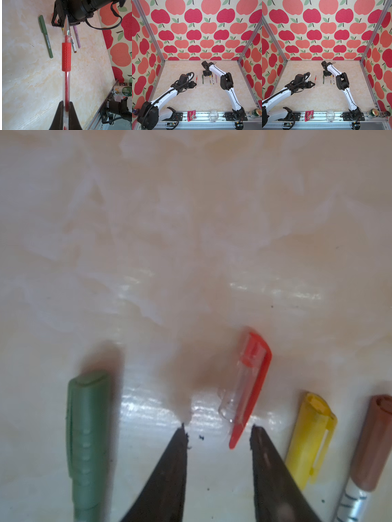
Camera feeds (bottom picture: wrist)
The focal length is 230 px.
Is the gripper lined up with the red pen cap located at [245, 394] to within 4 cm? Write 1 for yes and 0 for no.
1
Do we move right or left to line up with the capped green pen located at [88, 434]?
Left
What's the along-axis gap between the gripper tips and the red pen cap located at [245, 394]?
About 13 mm
